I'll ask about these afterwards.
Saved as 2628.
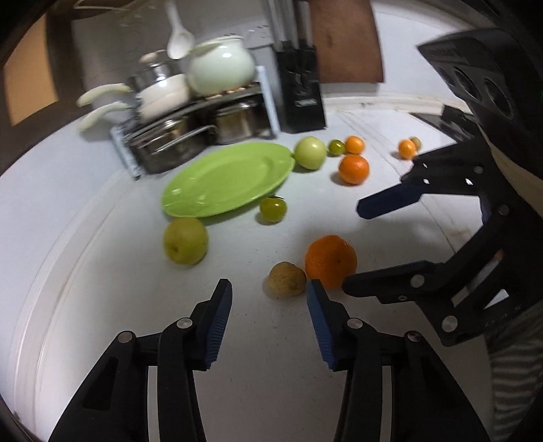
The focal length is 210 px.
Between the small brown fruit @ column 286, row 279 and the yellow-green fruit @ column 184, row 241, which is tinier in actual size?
The small brown fruit

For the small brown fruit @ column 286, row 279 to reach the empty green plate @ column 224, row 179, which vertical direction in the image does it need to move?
Up

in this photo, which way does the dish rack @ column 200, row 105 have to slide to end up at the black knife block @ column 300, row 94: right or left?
Right

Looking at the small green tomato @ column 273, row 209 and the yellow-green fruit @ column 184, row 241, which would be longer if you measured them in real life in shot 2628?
The yellow-green fruit

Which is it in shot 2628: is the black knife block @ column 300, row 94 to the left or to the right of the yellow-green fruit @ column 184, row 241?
Right

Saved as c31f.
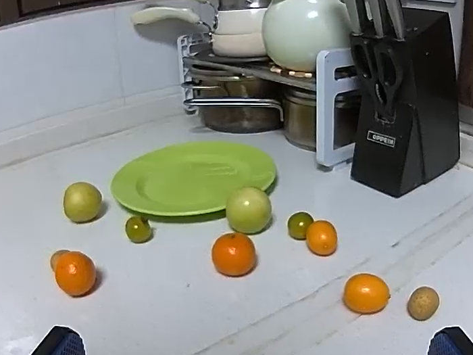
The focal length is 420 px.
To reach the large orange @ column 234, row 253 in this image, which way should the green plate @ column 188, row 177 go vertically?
Down

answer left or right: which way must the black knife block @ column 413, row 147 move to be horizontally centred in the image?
Left

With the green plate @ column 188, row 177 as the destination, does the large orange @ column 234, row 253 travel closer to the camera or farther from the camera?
Farther

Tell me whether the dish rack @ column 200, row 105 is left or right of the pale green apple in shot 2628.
Left

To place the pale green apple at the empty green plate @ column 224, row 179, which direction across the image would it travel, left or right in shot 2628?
Left

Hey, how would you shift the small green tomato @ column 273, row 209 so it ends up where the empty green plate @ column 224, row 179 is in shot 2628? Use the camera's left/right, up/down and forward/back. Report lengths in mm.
Left: 77 mm / up: 60 mm / forward: 109 mm

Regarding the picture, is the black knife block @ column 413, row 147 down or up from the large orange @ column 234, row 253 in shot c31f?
Up

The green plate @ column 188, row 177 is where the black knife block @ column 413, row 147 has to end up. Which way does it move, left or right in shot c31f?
Left

